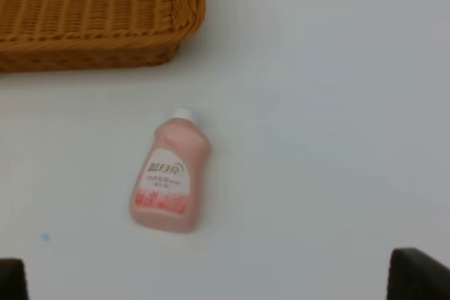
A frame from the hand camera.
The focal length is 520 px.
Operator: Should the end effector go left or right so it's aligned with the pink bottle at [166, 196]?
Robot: Left, I think.
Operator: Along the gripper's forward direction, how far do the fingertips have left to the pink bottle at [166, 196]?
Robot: About 0.253m.
